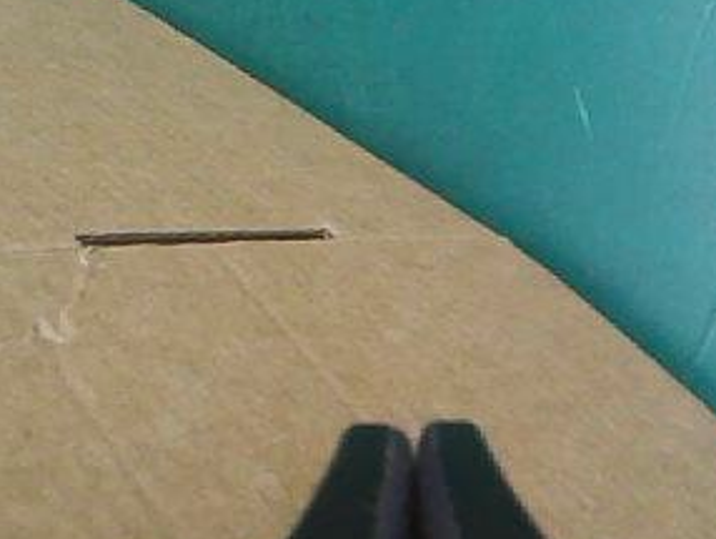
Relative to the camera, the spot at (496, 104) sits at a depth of 29cm.
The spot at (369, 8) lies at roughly 31cm from the camera.
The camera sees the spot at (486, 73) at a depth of 29cm.
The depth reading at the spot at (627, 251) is 27cm.
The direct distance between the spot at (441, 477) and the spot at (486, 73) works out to 20cm.
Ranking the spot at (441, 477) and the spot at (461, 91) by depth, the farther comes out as the spot at (461, 91).
